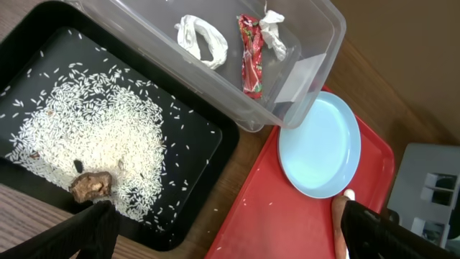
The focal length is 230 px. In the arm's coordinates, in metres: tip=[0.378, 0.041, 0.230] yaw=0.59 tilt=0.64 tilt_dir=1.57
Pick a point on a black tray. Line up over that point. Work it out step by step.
Black tray: at (40, 33)
Going straight down, the gripper lands at: (161, 164)
Error right in the image ≈ -0.136 m
Error up in the image ≈ 0.149 m
Image right, in the arm's axes = (cos(yaw), sin(yaw)) = (cos(0.59), sin(0.59)) = (0.831, 0.556)
Image up, in the arm's axes = (-sin(yaw), cos(yaw)) = (-0.556, 0.831)
Move = error right * image right + error up * image up = -0.136 * (0.831, 0.556) + 0.149 * (-0.556, 0.831) = (-0.196, 0.048) m
Target = tip + move = (0.378, 0.041) + (-0.196, 0.048) = (0.182, 0.089) m
Length of the move = sqrt((-0.196)^2 + 0.048^2) = 0.202 m
Already lined up (within 0.02 m)? 0.202 >= 0.02, so no
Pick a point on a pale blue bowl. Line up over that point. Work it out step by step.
Pale blue bowl: at (320, 146)
Going straight down, the gripper lands at: (161, 164)
Error right in the image ≈ 0.277 m
Error up in the image ≈ 0.027 m
Image right, in the arm's axes = (cos(yaw), sin(yaw)) = (cos(0.59), sin(0.59)) = (0.831, 0.556)
Image up, in the arm's axes = (-sin(yaw), cos(yaw)) = (-0.556, 0.831)
Move = error right * image right + error up * image up = 0.277 * (0.831, 0.556) + 0.027 * (-0.556, 0.831) = (0.215, 0.176) m
Target = tip + move = (0.378, 0.041) + (0.215, 0.176) = (0.593, 0.217) m
Length of the move = sqrt(0.215^2 + 0.176^2) = 0.278 m
Already lined up (within 0.02 m)? 0.278 >= 0.02, so no
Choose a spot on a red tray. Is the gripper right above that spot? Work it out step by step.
Red tray: at (277, 226)
Going straight down, the gripper lands at: (161, 164)
Error right in the image ≈ 0.188 m
Error up in the image ≈ -0.105 m
Image right, in the arm's axes = (cos(yaw), sin(yaw)) = (cos(0.59), sin(0.59)) = (0.831, 0.556)
Image up, in the arm's axes = (-sin(yaw), cos(yaw)) = (-0.556, 0.831)
Move = error right * image right + error up * image up = 0.188 * (0.831, 0.556) + (-0.105) * (-0.556, 0.831) = (0.215, 0.017) m
Target = tip + move = (0.378, 0.041) + (0.215, 0.017) = (0.593, 0.058) m
Length of the move = sqrt(0.215^2 + 0.017^2) = 0.216 m
Lined up (within 0.02 m)? 0.216 >= 0.02, so no
